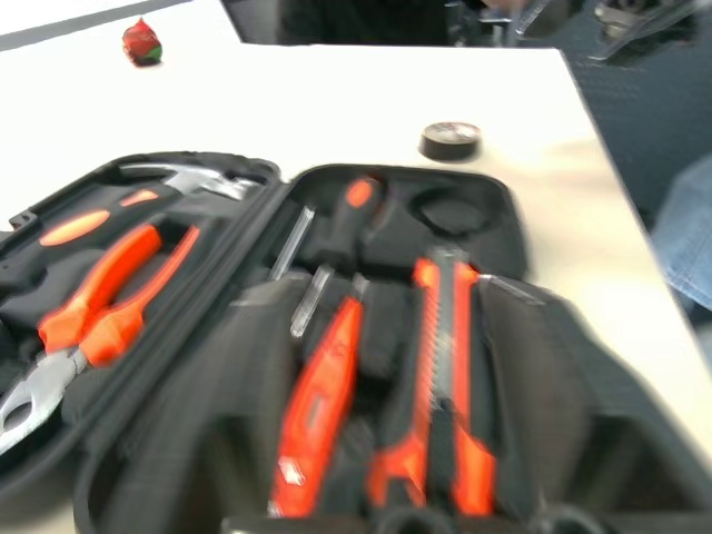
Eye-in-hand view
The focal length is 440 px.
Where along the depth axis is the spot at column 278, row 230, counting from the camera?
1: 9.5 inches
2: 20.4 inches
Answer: 1
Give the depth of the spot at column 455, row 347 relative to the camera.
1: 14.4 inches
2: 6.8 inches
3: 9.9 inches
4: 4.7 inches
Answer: 2
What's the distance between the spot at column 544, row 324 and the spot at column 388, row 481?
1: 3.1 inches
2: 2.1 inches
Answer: 1
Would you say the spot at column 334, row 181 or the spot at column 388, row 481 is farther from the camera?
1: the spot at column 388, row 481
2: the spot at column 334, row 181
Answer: 2
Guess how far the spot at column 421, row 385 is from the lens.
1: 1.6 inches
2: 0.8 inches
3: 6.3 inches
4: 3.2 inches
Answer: 3
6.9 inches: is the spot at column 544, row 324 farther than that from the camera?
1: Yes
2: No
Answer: 2
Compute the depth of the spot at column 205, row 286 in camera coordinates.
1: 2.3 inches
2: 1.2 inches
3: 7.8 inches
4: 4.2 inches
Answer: 3
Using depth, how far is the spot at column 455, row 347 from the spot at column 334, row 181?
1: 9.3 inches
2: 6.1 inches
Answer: 2
